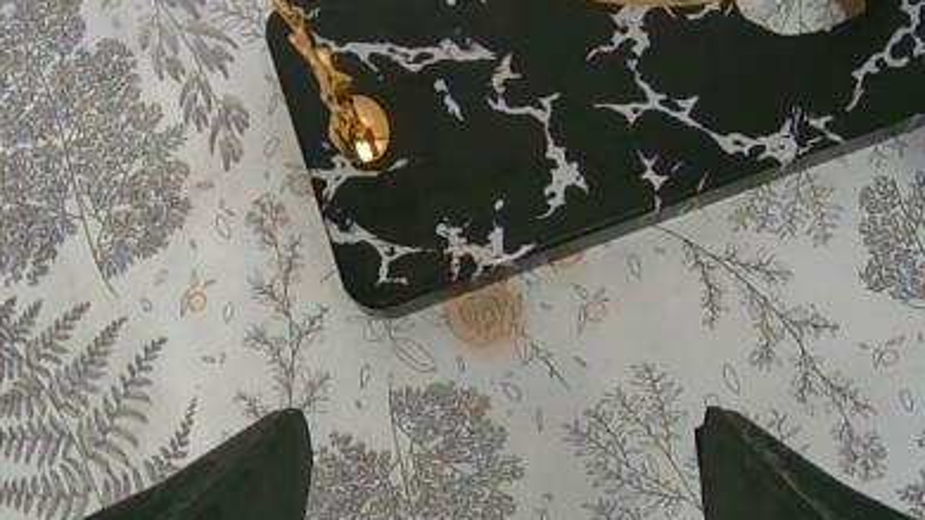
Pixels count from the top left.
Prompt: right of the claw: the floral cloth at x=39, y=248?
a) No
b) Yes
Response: a

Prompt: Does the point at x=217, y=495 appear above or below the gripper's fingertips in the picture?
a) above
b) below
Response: b

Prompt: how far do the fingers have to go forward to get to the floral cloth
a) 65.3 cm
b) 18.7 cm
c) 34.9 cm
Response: b

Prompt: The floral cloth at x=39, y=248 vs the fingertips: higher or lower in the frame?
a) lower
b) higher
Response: b

